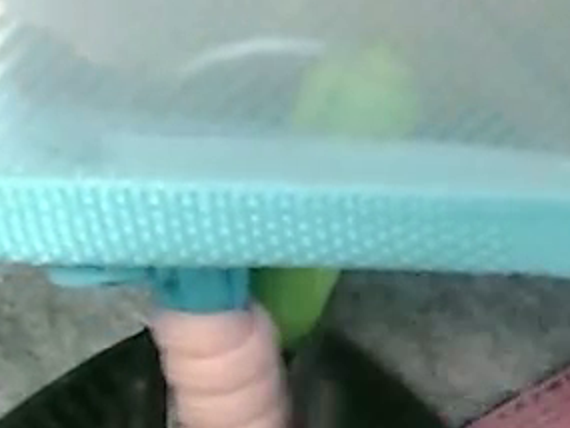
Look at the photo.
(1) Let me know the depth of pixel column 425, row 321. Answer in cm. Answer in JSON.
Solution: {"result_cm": 13.5}
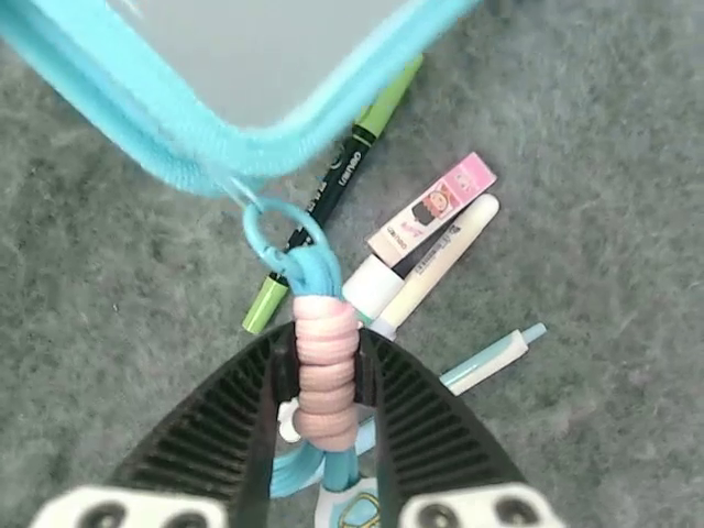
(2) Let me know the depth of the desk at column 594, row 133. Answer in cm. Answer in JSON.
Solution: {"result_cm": 22.8}
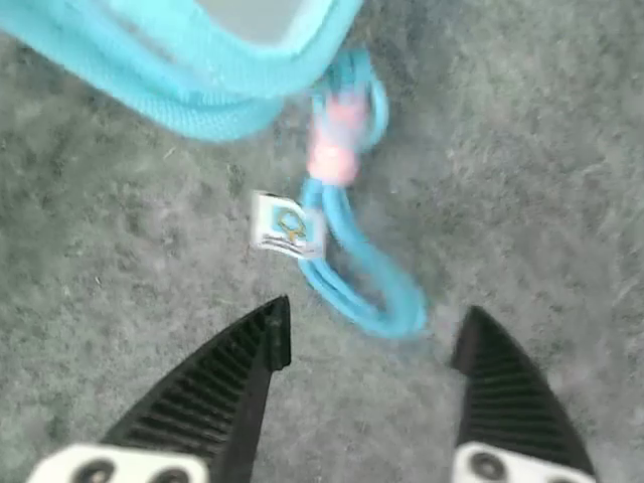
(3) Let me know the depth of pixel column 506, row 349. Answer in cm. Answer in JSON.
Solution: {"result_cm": 11.1}
